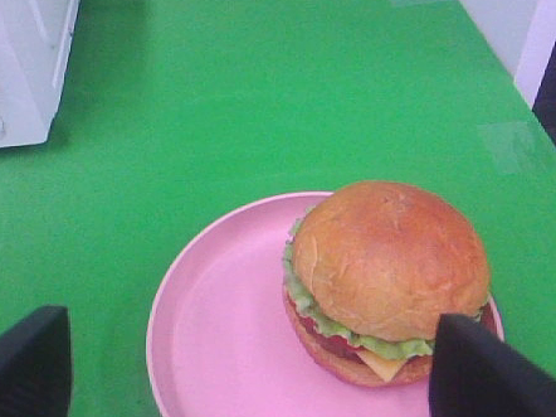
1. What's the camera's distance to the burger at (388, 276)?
It's about 31.2cm away.
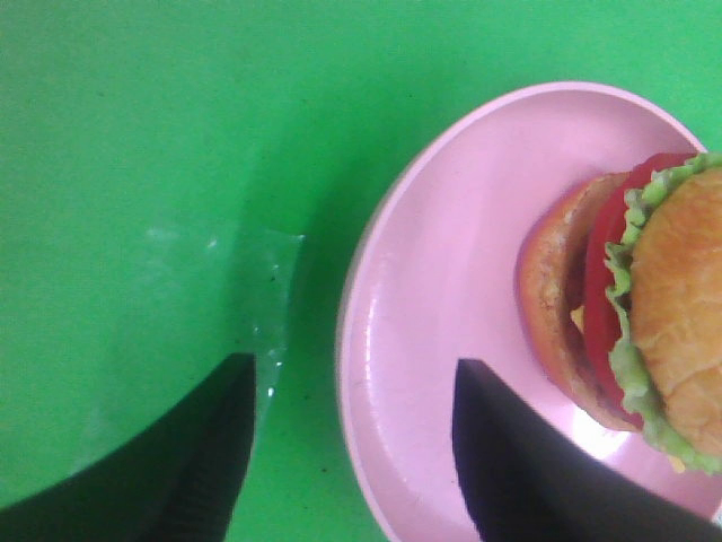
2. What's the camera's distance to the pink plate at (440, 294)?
It's about 22.9cm away.
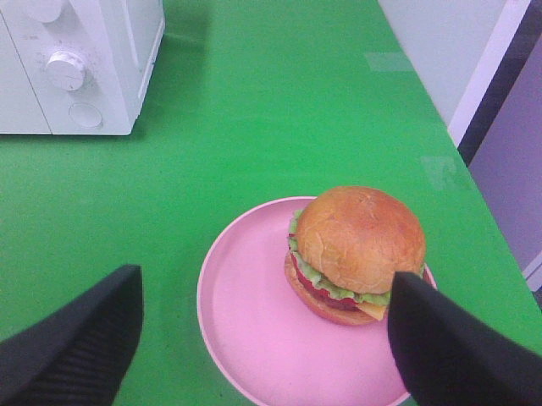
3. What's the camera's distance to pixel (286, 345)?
It's about 35.6cm away.
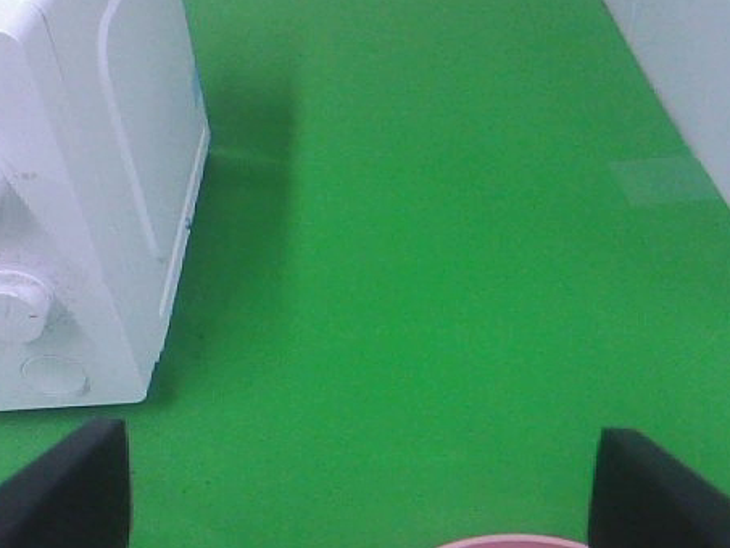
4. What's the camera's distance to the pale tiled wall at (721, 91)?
It's about 59.8cm away.
